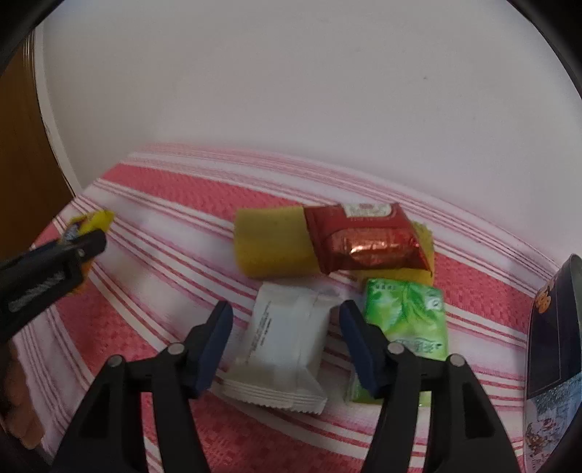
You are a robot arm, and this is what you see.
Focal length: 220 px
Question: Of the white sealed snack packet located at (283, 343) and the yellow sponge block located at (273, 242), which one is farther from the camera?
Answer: yellow sponge block

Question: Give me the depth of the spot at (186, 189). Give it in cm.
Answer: 23.1

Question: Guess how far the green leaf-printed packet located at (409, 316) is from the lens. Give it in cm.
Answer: 9.9

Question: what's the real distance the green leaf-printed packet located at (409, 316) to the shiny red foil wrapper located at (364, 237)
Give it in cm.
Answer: 4.9

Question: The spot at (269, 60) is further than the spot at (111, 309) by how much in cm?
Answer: 7.7

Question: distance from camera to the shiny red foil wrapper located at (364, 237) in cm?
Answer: 11.5

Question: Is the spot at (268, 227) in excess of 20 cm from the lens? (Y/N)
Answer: N

